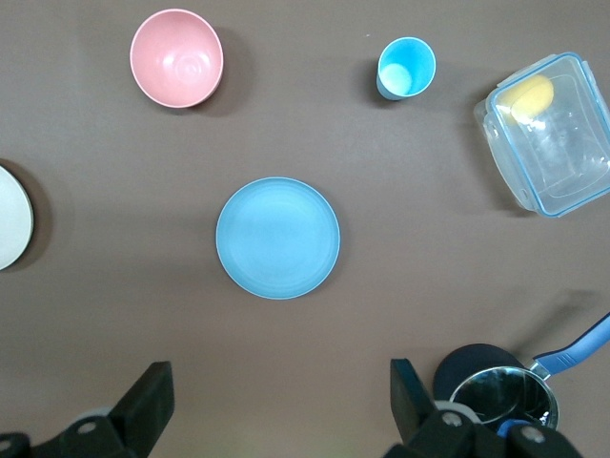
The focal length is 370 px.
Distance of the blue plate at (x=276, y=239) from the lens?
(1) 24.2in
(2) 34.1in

(1) 24.2in

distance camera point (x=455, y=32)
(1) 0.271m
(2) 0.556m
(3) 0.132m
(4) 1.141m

(2) 0.556m

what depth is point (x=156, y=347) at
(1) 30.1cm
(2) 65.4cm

(2) 65.4cm

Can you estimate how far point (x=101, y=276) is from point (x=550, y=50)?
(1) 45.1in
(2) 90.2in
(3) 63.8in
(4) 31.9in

(4) 31.9in

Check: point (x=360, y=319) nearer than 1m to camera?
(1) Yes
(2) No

(1) Yes

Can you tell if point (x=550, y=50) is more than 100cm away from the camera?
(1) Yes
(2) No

(2) No

